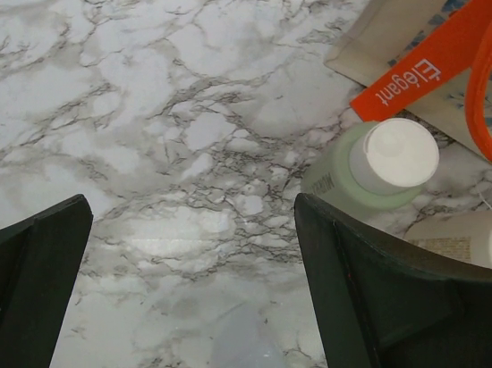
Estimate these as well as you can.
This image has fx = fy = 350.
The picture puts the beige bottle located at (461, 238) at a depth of 10.5 inches.
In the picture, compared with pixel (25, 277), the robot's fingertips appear higher.
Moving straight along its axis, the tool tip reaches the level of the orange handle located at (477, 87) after 4.4 inches.
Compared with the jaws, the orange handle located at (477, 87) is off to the right.
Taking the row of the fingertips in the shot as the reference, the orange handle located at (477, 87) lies above it.
